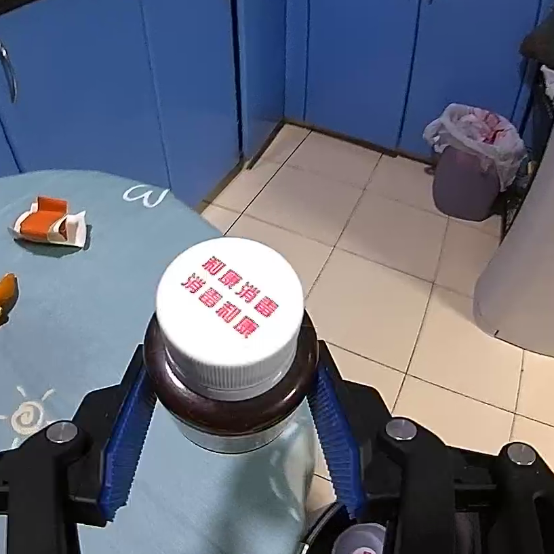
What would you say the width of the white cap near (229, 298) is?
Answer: My estimate is 3 cm.
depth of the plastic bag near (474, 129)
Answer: 105 cm from the camera.
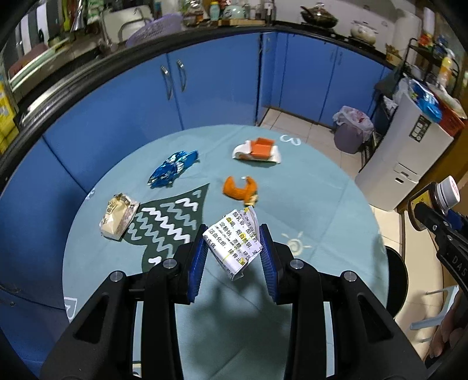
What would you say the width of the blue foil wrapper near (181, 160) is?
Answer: My estimate is 3 cm.
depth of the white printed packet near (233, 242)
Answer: 10 cm from the camera.
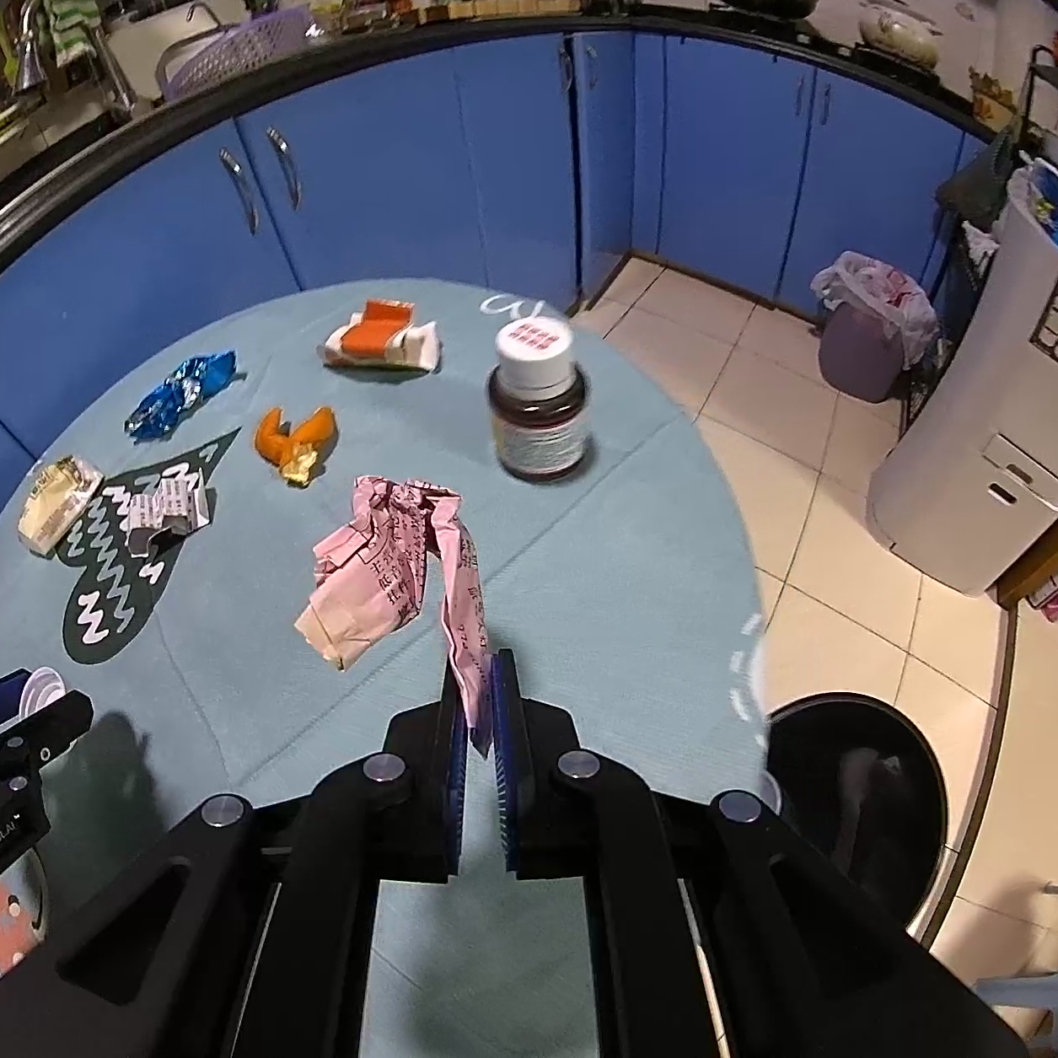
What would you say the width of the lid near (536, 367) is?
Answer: My estimate is 3 cm.
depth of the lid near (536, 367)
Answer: 19 cm from the camera.
